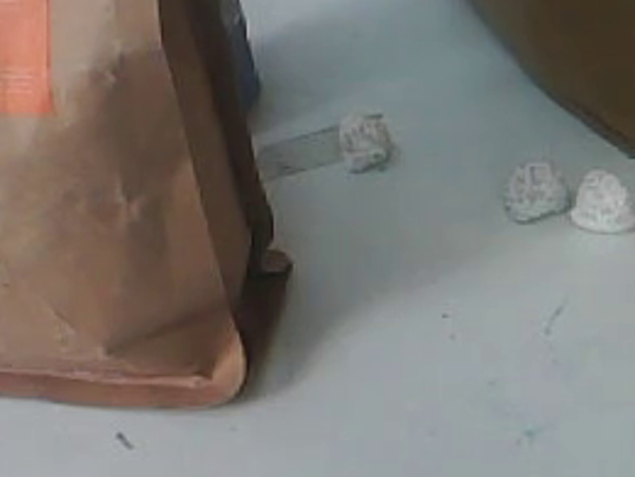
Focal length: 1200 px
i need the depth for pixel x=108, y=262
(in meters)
0.294 meters.
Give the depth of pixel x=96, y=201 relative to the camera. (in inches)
11.1 inches.
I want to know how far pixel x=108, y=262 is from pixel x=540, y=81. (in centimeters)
17.1 centimeters.
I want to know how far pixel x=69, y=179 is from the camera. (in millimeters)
278 millimeters.
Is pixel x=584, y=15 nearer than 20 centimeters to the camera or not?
No.
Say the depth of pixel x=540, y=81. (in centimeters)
39.9 centimeters.
